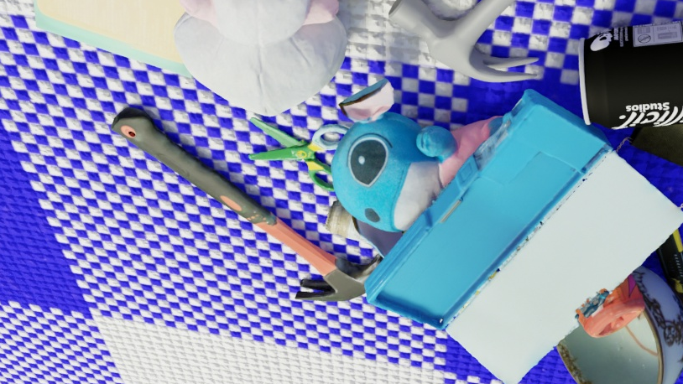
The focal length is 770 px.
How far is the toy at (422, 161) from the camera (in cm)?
70.4
